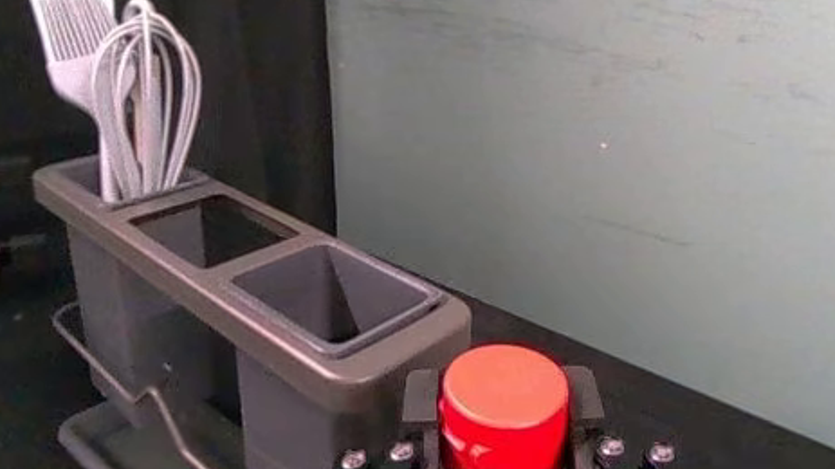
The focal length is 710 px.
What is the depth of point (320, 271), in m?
0.281
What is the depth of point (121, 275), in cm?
32.4
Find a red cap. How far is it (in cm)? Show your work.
Pixel: (504, 423)
Edges: (440, 427), (568, 427)
Size in pixels = 568 - 440 = 128 px
Physical size ~ 2.5 cm
Distance from the camera = focal length * physical size / size in pixels = 710 * 2.5 / 128 = 13.9 cm
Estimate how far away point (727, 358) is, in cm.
77.6
